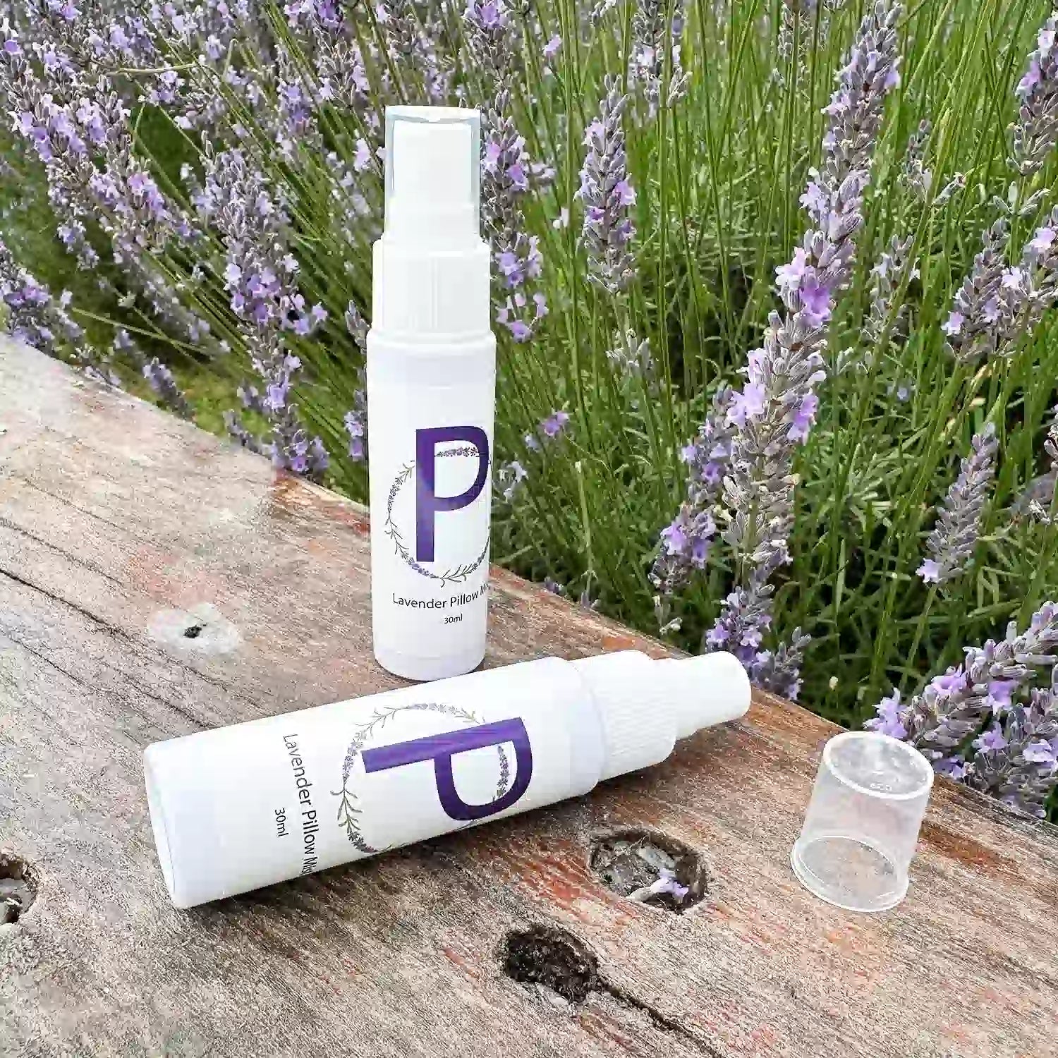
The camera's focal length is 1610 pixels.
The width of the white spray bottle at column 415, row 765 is 26 millimeters.
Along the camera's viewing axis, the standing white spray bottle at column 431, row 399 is 310 millimeters out.
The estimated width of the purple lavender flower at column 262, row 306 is 19 millimeters.
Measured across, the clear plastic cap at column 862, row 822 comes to 20 millimeters.
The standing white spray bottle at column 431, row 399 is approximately 25 millimeters in width.
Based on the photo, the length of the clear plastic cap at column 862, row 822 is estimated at 32 millimeters.
